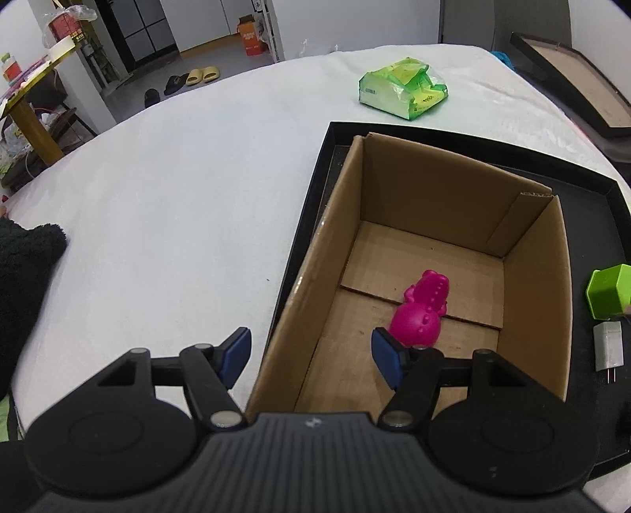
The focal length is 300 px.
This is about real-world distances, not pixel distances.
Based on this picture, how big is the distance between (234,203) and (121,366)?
0.270 metres

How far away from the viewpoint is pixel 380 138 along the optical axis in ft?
0.610

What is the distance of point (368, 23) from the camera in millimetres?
1130

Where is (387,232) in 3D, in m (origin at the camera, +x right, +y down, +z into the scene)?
(0.069, -0.028, 0.257)

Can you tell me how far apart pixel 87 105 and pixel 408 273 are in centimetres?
184.5

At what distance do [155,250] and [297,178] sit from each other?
0.187 m

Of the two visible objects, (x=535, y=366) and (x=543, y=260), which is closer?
(x=535, y=366)

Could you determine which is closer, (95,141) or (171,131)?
(171,131)

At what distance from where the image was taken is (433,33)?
1.207 metres

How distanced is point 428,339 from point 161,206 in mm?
346

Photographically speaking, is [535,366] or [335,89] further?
[335,89]

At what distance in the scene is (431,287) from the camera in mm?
193

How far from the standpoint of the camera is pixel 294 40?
1.165 meters

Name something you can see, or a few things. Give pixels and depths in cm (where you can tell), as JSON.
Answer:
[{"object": "open cardboard box", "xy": [536, 296], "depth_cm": 15.5}, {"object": "green packet", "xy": [402, 93], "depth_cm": 34.1}, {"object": "black fleecy sleeve", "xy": [24, 276]}, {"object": "black tray", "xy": [592, 178]}, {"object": "white charger", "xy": [609, 345]}, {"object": "green box", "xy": [609, 292]}]

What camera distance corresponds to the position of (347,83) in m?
0.442

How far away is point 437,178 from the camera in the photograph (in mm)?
192

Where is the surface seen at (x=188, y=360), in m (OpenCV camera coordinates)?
(-0.041, 0.033, 0.088)

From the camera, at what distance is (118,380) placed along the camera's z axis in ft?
0.237
